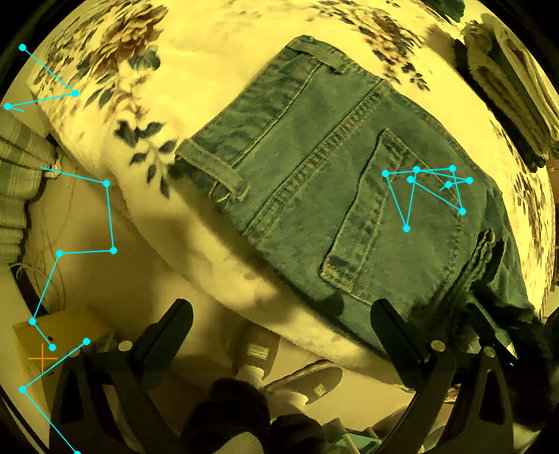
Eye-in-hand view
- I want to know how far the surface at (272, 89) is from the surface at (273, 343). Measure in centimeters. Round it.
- The vector from the surface at (272, 89) to the surface at (273, 343) has a length of 57 cm.
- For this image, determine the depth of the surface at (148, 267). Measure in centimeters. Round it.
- The surface at (148, 267) appears at a camera distance of 50 cm.
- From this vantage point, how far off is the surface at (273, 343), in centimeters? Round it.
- The depth of the surface at (273, 343) is 54 cm.
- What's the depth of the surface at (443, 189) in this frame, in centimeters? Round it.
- In camera coordinates, the surface at (443, 189) has a depth of 16 cm.
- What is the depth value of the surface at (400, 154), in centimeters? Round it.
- In this image, the depth of the surface at (400, 154) is roughly 16 cm.
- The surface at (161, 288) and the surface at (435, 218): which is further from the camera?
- Of the surface at (161, 288) and the surface at (435, 218), the one sitting further away is the surface at (161, 288).
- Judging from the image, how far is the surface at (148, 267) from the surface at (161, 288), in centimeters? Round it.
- In the real scene, the surface at (148, 267) and the surface at (161, 288) are separated by 7 cm, point to point.
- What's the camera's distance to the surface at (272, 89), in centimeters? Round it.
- The image puts the surface at (272, 89) at a depth of 14 cm.
